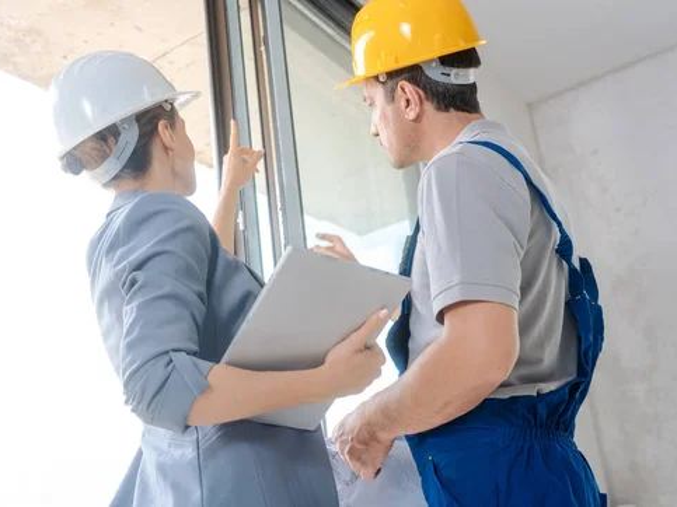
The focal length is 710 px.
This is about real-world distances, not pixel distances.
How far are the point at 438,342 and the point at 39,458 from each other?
2234mm

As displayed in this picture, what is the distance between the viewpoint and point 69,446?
2.82 metres

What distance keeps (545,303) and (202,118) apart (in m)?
2.38

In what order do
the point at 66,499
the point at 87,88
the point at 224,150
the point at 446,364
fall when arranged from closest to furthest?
the point at 446,364 → the point at 87,88 → the point at 224,150 → the point at 66,499

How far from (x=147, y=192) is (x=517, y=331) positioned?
61 cm

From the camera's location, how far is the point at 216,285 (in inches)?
42.9

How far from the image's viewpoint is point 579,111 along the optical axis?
3.68 meters

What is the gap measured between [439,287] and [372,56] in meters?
0.67

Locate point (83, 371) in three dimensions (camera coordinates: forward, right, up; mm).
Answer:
(2927, -1057, -491)

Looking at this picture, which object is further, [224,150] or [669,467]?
[669,467]

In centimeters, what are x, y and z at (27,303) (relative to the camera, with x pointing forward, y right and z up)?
(290, -128, -20)

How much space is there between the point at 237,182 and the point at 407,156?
1.41 feet

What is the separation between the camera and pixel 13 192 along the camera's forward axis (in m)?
2.99

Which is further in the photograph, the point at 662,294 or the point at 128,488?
the point at 662,294

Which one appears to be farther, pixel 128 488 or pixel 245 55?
pixel 245 55

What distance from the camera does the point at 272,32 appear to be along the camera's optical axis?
6.98 ft

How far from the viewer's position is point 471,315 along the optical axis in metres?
1.05

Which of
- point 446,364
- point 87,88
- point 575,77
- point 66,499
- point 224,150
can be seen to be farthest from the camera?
point 575,77

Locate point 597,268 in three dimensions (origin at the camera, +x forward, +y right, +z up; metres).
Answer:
(3.42, 1.25, -0.07)

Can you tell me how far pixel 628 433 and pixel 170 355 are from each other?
2.84 meters

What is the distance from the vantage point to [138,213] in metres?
1.05

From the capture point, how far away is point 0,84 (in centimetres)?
297

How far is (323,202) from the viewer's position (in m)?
2.36
